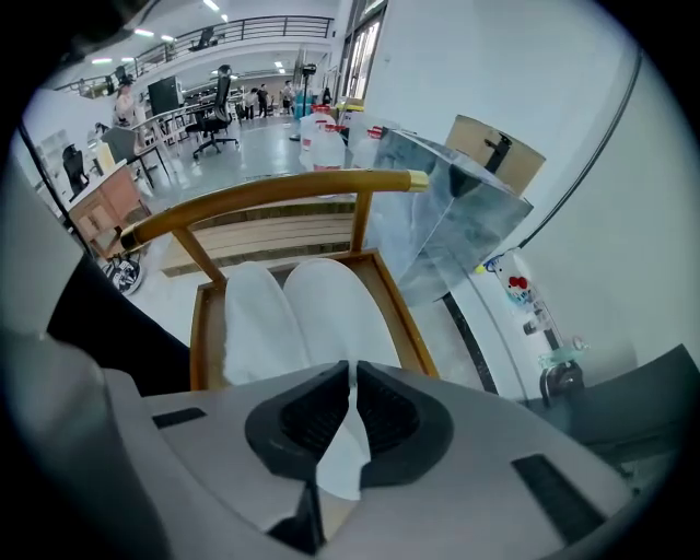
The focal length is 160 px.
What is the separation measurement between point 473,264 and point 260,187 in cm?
91.8

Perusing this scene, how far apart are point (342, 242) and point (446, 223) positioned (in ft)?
2.635

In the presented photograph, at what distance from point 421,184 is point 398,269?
0.455 m

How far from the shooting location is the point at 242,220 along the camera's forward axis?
1077 millimetres

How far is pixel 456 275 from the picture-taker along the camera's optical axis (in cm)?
78.5

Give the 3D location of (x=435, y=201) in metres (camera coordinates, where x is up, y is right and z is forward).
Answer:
(0.221, 0.227, 0.398)

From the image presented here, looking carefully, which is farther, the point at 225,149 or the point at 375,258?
the point at 225,149

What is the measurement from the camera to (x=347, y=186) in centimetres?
17.3

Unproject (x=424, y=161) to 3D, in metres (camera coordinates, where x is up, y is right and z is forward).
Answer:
(0.353, 0.209, 0.395)

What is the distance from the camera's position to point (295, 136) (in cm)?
204.6

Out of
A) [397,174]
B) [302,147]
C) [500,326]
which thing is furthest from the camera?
[302,147]

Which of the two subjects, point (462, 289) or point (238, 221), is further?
point (238, 221)

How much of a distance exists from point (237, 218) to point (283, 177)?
4.145ft

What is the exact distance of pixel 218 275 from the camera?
208 millimetres

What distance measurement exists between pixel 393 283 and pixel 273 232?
1.106 m

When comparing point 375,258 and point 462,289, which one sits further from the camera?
point 462,289

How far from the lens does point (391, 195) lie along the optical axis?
600 millimetres

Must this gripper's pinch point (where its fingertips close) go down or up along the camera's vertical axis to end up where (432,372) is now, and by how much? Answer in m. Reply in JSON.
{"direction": "down", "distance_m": 0.062}

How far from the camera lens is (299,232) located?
112.0 cm

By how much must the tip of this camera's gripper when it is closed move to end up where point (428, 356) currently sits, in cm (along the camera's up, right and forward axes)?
(-4.3, 10.4, 8.6)

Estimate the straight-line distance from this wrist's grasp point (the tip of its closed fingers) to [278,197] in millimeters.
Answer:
168

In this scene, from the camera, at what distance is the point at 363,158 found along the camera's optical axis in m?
1.042

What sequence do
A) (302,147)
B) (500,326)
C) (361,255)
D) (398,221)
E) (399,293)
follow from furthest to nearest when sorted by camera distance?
(302,147), (500,326), (398,221), (361,255), (399,293)

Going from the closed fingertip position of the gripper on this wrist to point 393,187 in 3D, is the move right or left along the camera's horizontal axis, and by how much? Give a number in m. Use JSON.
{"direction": "right", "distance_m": 0.058}

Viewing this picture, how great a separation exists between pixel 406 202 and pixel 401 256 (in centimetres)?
19.4

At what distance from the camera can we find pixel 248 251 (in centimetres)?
96.6

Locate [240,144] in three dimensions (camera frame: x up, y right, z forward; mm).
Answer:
(2112, -1739, 1786)
